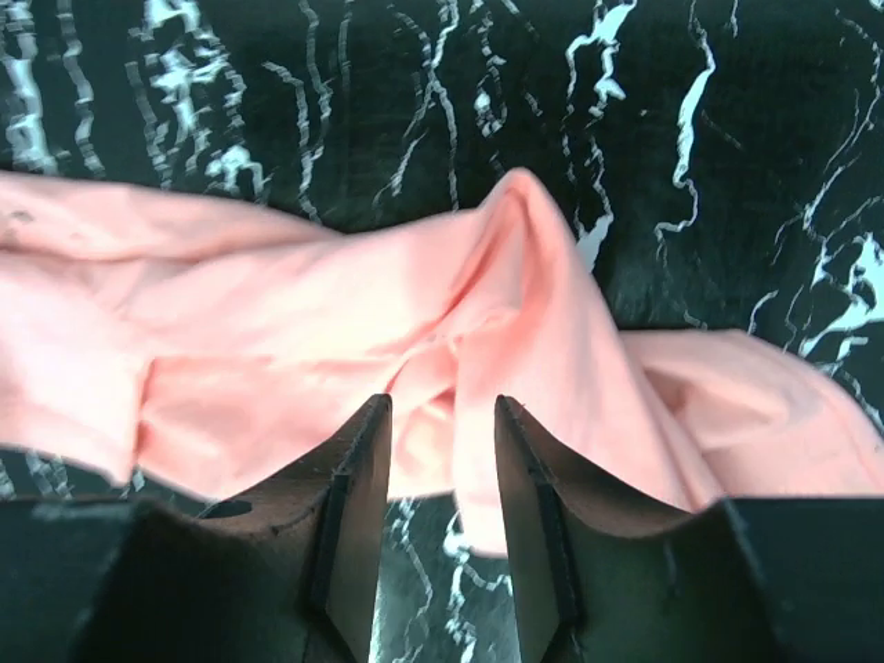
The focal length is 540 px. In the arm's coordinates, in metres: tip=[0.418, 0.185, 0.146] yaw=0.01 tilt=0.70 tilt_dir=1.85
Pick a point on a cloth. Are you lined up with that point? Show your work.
Cloth: at (191, 339)
Spot straight below the gripper: (489, 339)
Offset right in the image ≈ -0.162 m
Offset up in the image ≈ -0.008 m
Image right, in the arm's axes = (cos(yaw), sin(yaw)) = (cos(0.01), sin(0.01)) = (1.000, 0.010)
Image up, in the arm's axes = (-sin(yaw), cos(yaw)) = (-0.010, 1.000)
Move = offset right * image right + offset up * image up = -0.162 * (1.000, 0.010) + (-0.008) * (-0.010, 1.000) = (-0.162, -0.010) m
Goal = tip + move = (0.418, 0.185) + (-0.162, -0.010) = (0.256, 0.175) m
Distance to move = sqrt((-0.162)^2 + (-0.010)^2) = 0.162 m
Lined up (within 0.02 m)? 0.162 >= 0.02, so no
